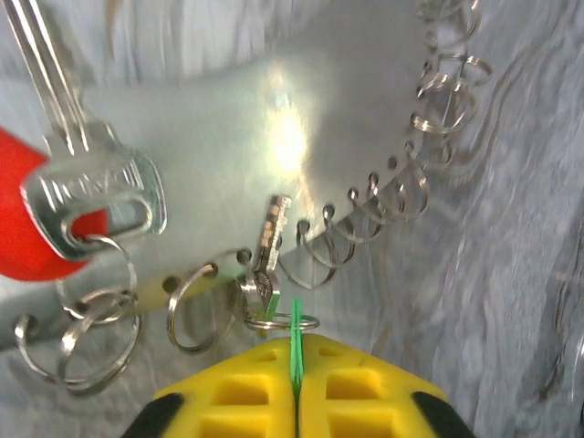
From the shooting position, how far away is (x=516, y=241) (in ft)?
0.563

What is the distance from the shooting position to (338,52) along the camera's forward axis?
109mm

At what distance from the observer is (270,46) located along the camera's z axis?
9.7 cm

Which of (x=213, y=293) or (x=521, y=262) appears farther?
(x=521, y=262)

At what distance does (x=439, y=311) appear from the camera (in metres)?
0.147

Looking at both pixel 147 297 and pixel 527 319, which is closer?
pixel 147 297

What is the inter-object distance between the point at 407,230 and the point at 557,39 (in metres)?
0.131

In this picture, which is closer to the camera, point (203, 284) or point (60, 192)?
point (60, 192)

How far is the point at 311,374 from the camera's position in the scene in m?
0.070

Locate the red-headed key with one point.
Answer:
[20, 241]

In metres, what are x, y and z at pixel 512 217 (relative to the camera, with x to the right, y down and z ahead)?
(0.104, -0.001, 0.167)

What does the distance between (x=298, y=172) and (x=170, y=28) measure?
49 mm

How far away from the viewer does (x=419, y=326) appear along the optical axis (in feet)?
0.465

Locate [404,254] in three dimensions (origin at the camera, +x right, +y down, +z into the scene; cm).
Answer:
(4.2, 1.3, 13.3)

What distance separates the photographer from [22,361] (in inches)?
3.02

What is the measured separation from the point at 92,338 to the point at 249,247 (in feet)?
0.144

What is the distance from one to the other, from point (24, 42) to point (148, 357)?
75mm

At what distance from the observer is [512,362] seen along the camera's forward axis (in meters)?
0.183

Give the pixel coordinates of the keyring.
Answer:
(382, 206)
